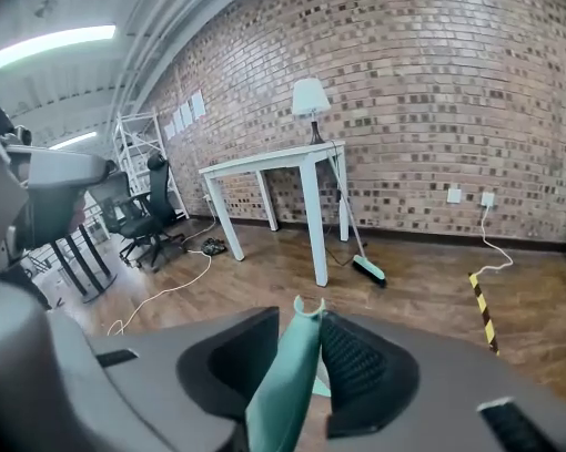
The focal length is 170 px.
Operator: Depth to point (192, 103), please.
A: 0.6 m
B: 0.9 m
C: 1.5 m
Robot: C
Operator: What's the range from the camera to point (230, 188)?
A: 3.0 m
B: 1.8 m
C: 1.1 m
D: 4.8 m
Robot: B
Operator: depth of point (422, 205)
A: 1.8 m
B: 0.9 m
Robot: B
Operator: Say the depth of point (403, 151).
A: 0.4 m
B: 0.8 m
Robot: B
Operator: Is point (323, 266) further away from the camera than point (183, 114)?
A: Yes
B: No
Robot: B
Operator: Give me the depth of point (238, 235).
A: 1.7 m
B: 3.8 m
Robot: A
